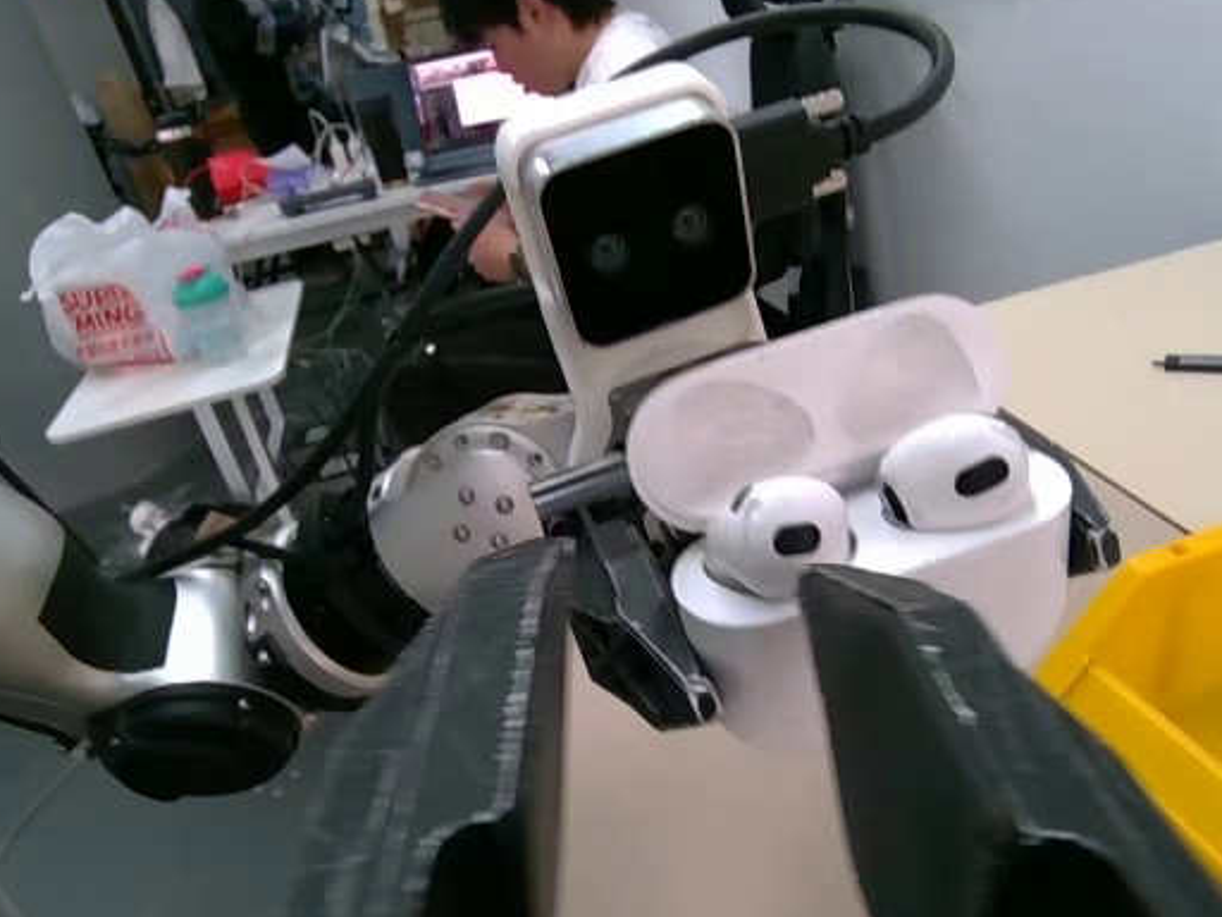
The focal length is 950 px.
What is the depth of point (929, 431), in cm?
14.9
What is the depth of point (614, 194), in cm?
17.6
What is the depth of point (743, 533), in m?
0.150
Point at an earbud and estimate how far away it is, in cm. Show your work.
Location: (786, 521)
Edges: (707, 538), (850, 538)
Apparent size = 850 − 707 = 143 px
True size ≈ 2.3 cm
Distance from the camera = focal length × true size / apparent size = 950 × 2.3 / 143 = 15.3 cm
